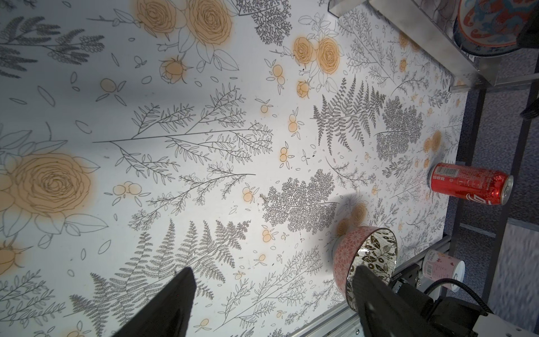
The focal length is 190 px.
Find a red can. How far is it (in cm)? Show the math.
Pixel: (480, 185)
Edges: (467, 199), (473, 167)
Apparent span = sqrt((473 - 467)^2 + (199 - 167)^2) = 33 px
True span ≈ 6.2 cm
Depth = focal length * true span / apparent span = 190 * 6.2 / 33 = 35.7 cm
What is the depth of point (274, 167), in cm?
22.8
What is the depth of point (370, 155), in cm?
31.7
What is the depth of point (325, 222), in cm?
28.9
